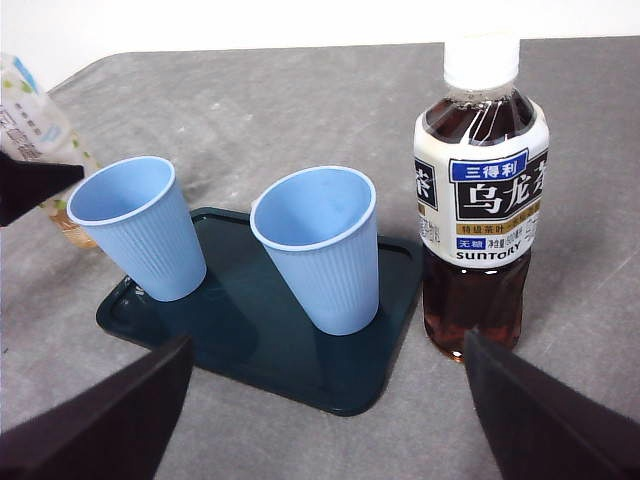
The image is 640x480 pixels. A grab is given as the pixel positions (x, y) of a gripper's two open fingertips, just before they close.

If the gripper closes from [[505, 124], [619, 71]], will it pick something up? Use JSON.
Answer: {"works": false, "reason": "slips"}

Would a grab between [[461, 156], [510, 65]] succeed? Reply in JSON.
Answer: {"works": true}

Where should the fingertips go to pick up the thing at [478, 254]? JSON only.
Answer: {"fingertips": [[409, 122], [529, 74]]}

